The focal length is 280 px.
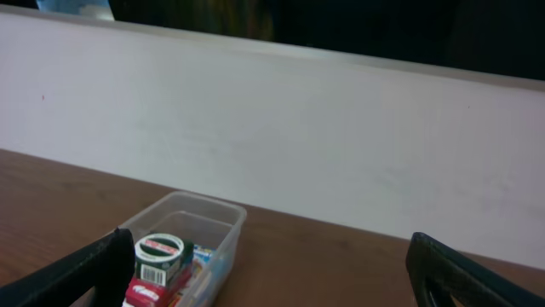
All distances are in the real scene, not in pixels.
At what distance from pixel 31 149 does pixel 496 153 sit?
3.647 feet

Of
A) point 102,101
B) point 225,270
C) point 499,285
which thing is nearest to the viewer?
point 499,285

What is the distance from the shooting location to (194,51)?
591mm

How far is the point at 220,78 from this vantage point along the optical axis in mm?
593

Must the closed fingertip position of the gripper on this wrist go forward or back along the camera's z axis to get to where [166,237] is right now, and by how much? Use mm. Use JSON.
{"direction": "forward", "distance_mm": 245}

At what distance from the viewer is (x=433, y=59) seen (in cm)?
57.7

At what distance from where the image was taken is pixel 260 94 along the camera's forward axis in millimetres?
585

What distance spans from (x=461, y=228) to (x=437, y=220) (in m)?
0.054

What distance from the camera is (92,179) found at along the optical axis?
66.1cm

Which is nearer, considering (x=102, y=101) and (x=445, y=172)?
(x=445, y=172)

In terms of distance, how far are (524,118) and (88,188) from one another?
904mm

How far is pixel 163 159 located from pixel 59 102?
309 millimetres

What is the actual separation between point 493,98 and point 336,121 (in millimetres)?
293

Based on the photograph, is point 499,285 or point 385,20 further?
point 385,20

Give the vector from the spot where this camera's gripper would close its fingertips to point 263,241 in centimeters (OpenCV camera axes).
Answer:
(-1.2, 13.4, 42.9)

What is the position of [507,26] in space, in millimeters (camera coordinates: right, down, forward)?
(465, -246, 537)

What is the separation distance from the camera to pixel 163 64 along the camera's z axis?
611mm

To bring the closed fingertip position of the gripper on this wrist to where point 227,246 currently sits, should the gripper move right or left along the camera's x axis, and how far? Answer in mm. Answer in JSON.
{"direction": "left", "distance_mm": 53}

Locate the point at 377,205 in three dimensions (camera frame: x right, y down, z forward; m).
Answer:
(0.234, 0.114, 0.599)

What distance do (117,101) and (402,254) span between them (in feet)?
2.349

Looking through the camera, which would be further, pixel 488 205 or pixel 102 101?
pixel 102 101

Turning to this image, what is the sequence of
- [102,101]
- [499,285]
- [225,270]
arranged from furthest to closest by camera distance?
[102,101], [225,270], [499,285]

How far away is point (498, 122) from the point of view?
1.721 ft

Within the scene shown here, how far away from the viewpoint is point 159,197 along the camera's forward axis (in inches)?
24.66

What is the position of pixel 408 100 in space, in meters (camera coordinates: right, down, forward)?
(0.272, -0.102, 0.540)

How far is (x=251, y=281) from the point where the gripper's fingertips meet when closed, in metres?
0.362

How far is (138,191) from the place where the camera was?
63.9 centimetres
